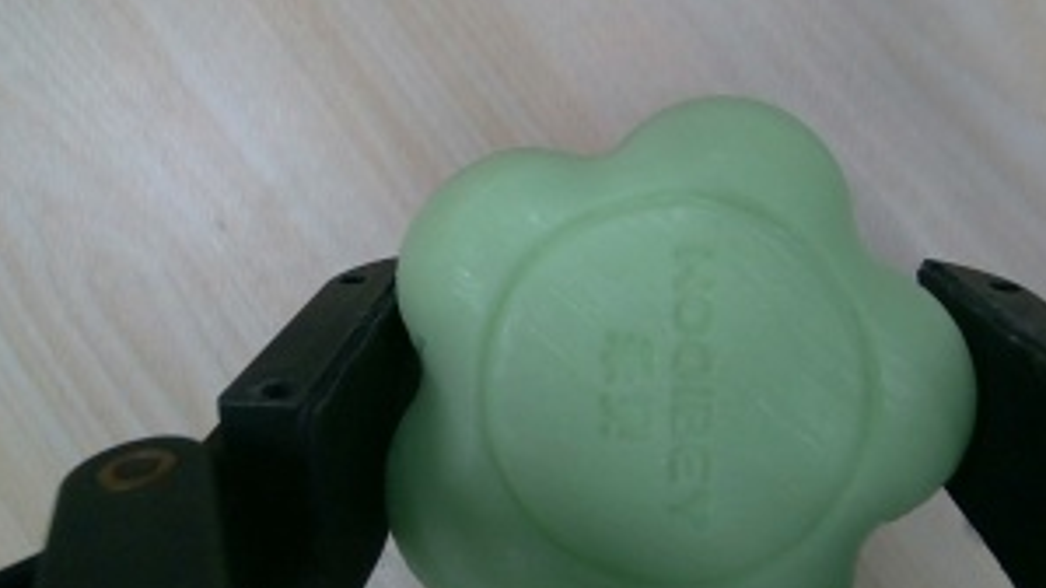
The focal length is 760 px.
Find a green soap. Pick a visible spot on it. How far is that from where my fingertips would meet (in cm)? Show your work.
Where the fingertips would meet: at (650, 292), depth ≈ 11.2 cm
Green soap: at (690, 411), depth ≈ 7.1 cm
Ahead = object depth − fingertip depth = 7.1 − 11.2 = -4.1 cm
Right of the fingertips ≈ 0.1 cm
Down from the fingertips ≈ 0.9 cm
Total distance = √(ahead² + right² + down²) = √((-4.1)² + 0.1² + 0.9²) = 4.2 cm
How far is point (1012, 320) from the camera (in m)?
0.08
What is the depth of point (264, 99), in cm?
14.9
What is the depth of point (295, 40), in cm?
15.0
